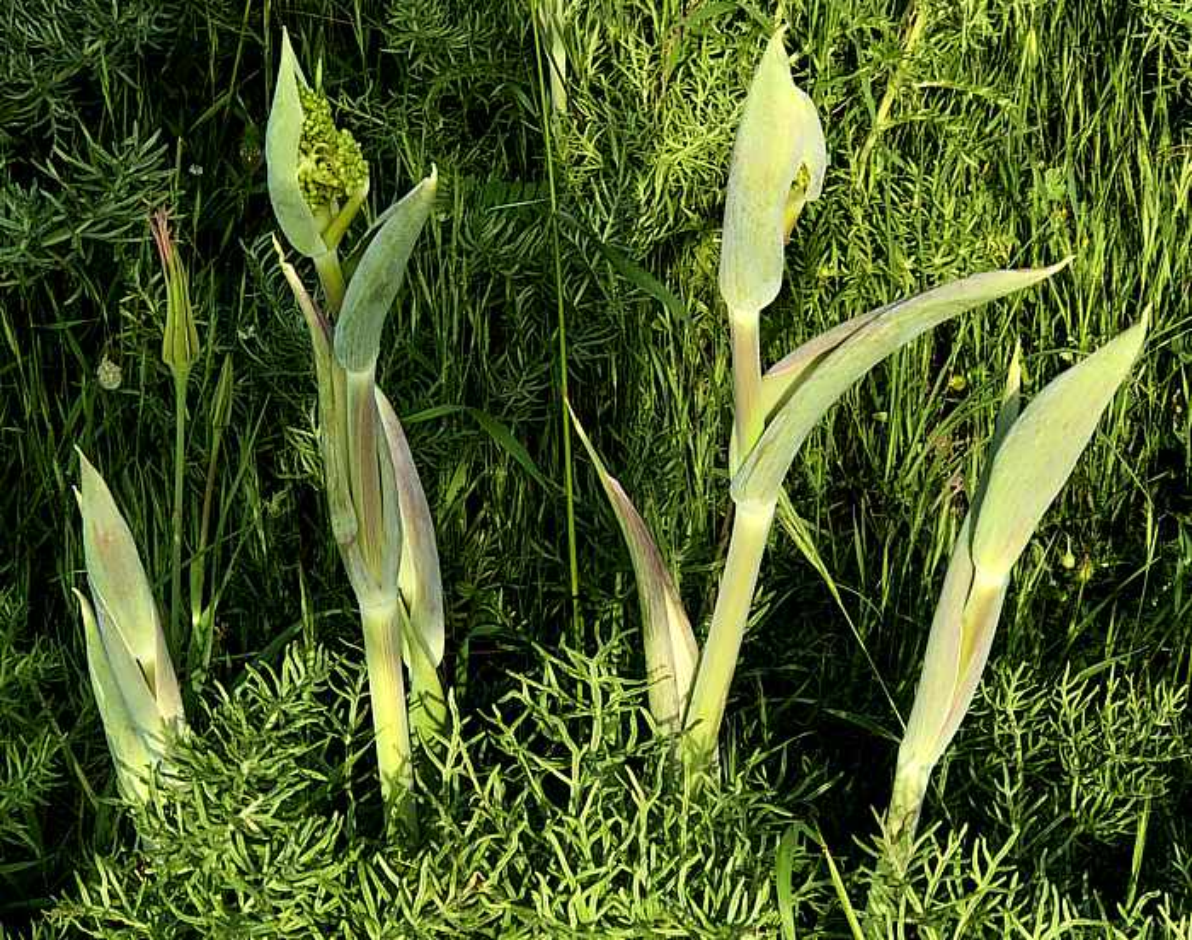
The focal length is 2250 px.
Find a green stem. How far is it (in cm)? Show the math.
Pixel: (176, 513)
Opposite edges: (176, 659), (179, 370)
Apparent size = √((179 − 176)² + (659 − 370)²) = 289 px
True size ≈ 12.4 cm
Depth = focal length × true size / apparent size = 2250 × 12.4 / 289 = 96.5 cm
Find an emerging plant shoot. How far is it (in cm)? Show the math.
Pixel: (361, 418)
Opposite edges: (286, 36), (409, 826)
Apparent size = √((409 − 286)² + (826 − 36)²) = 800 px
True size ≈ 29.4 cm
Depth = focal length × true size / apparent size = 2250 × 29.4 / 800 = 82.7 cm
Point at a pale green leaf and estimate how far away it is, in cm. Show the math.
Pixel: (859, 363)
Opposite edges: (733, 479), (1066, 261)
Apparent size = √((1066 − 733)² + (479 − 261)²) = 398 px
True size ≈ 14.4 cm
Depth = focal length × true size / apparent size = 2250 × 14.4 / 398 = 81.4 cm
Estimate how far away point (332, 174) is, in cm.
78.3
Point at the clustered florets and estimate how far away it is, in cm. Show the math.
Pixel: (327, 155)
Opposite edges: (310, 89), (339, 205)
Apparent size = √((339 − 310)² + (205 − 89)²) = 120 px
True size ≈ 4.1 cm
Depth = focal length × true size / apparent size = 2250 × 4.1 / 120 = 76.9 cm
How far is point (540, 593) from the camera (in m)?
1.11
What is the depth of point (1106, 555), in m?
1.15
